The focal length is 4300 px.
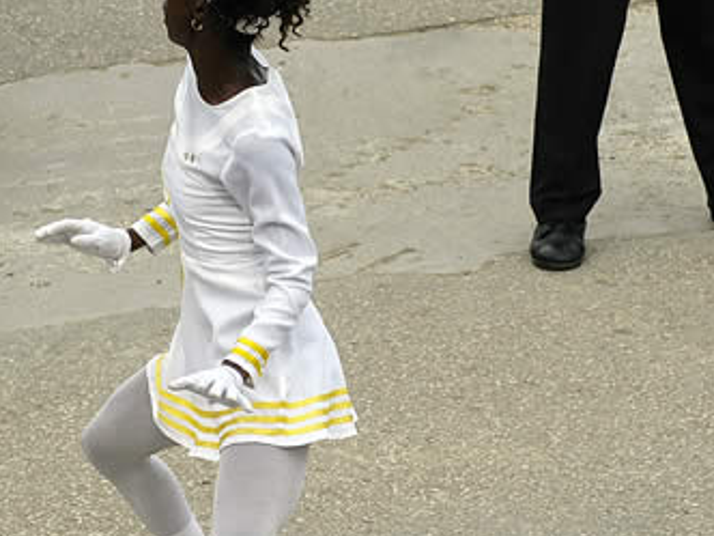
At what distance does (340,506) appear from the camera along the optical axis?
400 inches

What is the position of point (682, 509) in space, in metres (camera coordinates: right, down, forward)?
(0.76, 0.56, 10.10)

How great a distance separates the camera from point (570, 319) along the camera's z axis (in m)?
11.8

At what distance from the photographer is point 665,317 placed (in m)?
11.8

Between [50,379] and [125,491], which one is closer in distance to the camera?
[125,491]

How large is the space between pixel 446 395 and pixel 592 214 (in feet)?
7.03

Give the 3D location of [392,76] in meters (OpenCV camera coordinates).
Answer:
(0.12, -0.65, 14.59)

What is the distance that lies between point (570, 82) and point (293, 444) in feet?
14.5

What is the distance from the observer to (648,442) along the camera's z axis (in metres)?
10.6

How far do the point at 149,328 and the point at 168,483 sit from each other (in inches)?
122

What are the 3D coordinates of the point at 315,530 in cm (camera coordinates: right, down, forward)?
(-10, 61, 998)

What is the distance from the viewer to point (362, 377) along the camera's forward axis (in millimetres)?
11306

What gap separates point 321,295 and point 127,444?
3548 millimetres

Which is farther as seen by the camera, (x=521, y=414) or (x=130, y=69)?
(x=130, y=69)

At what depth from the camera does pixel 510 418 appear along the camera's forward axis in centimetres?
1086

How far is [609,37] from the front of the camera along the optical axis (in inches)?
483

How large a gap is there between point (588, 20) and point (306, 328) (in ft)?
13.6

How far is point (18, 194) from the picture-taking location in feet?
43.7

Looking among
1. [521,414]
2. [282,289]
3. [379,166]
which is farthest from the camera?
[379,166]

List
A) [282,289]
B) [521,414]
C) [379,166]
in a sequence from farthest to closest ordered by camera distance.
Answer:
[379,166] > [521,414] > [282,289]

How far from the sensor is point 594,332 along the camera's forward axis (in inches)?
461

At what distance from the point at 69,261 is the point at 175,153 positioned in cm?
437

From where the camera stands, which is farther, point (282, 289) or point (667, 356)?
point (667, 356)
